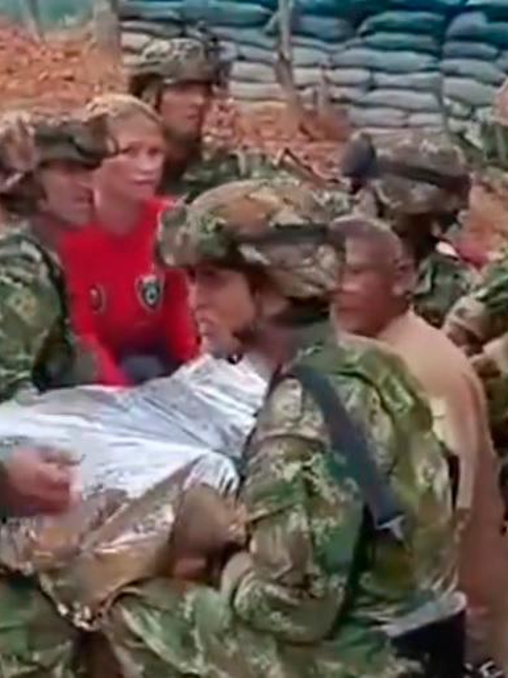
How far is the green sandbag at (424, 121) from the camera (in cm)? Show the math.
Edges: (406, 120), (443, 121)
Real size ~ 15.8 cm
Size in the image = sqrt((443 - 406)**2 + (121 - 120)**2) = 37 px
Focal length ~ 2510 px
Distance from the camera = focal length * real size / size in the image = 2510 * 15.8 / 37 = 1071.8 cm
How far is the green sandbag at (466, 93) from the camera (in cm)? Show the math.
Edges: (442, 82), (492, 99)
Real size ~ 22.6 cm
Size in the image = sqrt((492 - 442)**2 + (99 - 82)**2) = 53 px
Distance from the camera = focal length * real size / size in the image = 2510 * 22.6 / 53 = 1070.3 cm
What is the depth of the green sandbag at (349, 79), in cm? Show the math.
Edges: (326, 74), (372, 79)
Real size ~ 20.6 cm
Size in the image = sqrt((372 - 326)**2 + (79 - 74)**2) = 46 px
Distance from the camera = focal length * real size / size in the image = 2510 * 20.6 / 46 = 1124.0 cm
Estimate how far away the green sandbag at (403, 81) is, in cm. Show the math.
Edges: (373, 80), (441, 80)
Real size ~ 29.7 cm
Size in the image = 441 - 373 = 68 px
Distance from the camera = focal length * real size / size in the image = 2510 * 29.7 / 68 = 1096.3 cm
